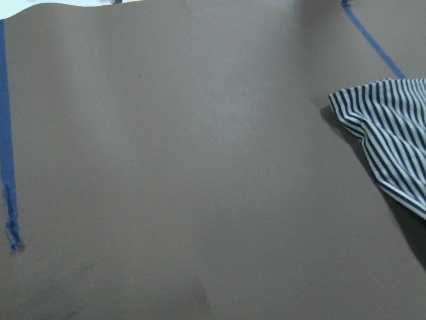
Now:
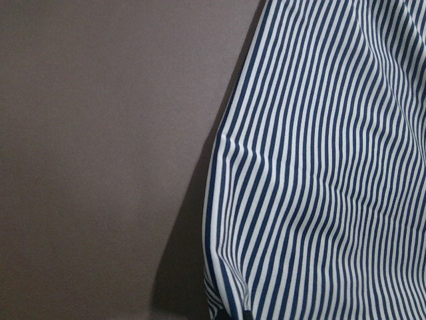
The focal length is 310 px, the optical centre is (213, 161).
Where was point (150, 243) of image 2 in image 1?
out of view
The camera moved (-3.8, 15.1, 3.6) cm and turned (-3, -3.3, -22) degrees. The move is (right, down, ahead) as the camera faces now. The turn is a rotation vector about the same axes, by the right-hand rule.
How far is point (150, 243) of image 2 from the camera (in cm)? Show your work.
In image 1: out of view, so can't triangulate
Depth by eye ≈ 16.4 cm
